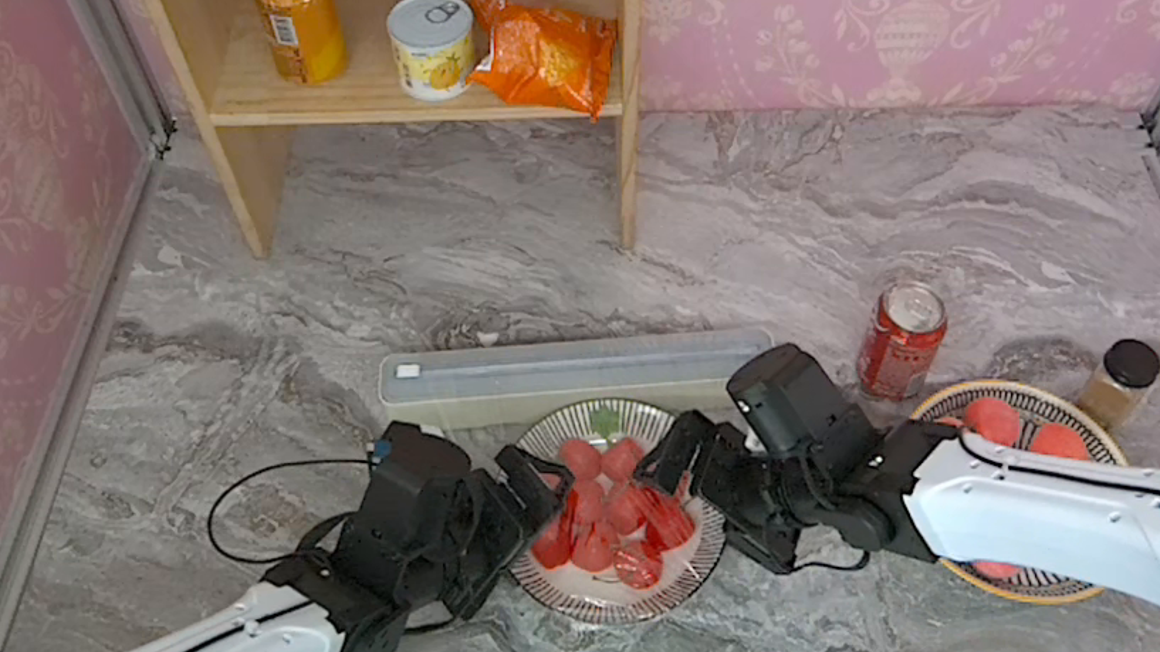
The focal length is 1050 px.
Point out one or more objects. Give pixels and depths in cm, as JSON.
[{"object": "orange chip bag", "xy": [537, 57], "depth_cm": 92.0}, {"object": "white yellow snack cup", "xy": [432, 31], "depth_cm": 92.4}, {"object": "orange drink can", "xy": [301, 14], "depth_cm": 89.7}]
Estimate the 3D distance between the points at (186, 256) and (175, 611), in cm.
37.7
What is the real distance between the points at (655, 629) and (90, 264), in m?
0.721
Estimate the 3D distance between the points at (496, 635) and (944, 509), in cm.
41.7
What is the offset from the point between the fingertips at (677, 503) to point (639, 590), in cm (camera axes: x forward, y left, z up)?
-3.8, 3.4, -6.0
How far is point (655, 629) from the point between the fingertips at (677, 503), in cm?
10.2
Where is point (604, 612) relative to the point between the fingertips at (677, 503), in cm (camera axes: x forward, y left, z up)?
-4.6, 6.2, -7.5
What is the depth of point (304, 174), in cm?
118.4
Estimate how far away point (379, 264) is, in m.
1.103
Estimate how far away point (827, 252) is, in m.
1.114
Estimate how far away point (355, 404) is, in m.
0.999
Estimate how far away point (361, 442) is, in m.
0.974
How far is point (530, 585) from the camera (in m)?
0.856
